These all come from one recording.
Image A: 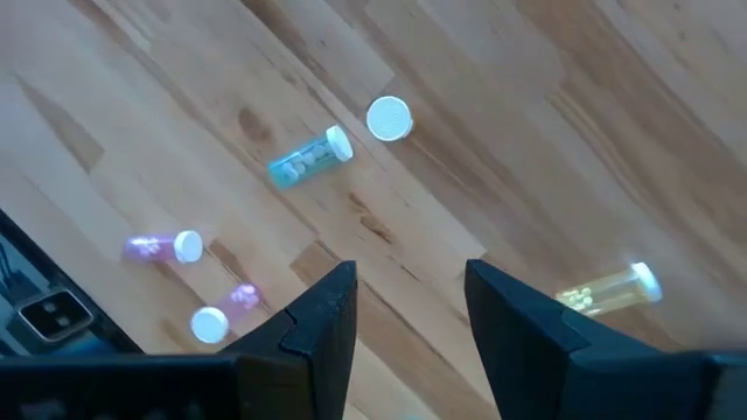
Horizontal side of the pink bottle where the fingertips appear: right
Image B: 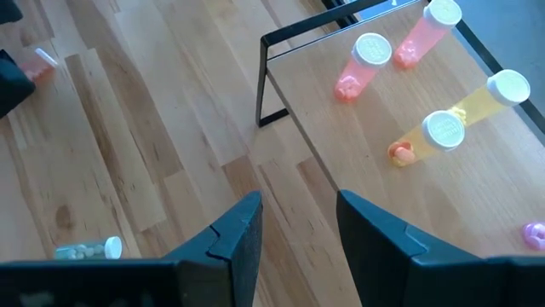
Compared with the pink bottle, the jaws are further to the left in the image.
